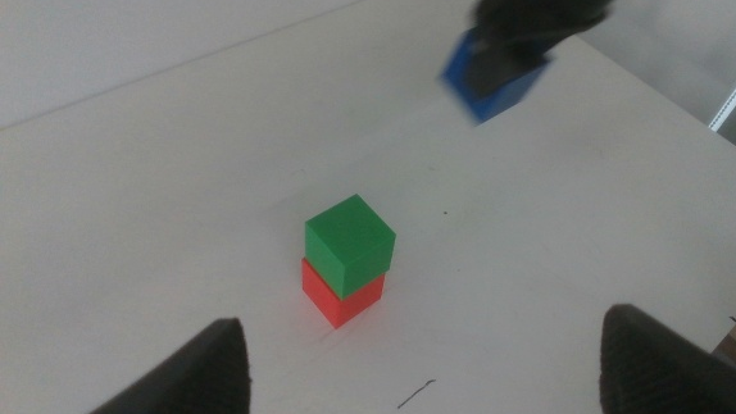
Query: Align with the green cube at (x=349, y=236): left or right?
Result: I'm going with left.
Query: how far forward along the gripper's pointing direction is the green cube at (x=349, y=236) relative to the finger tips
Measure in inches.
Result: Estimated 11.8 in.
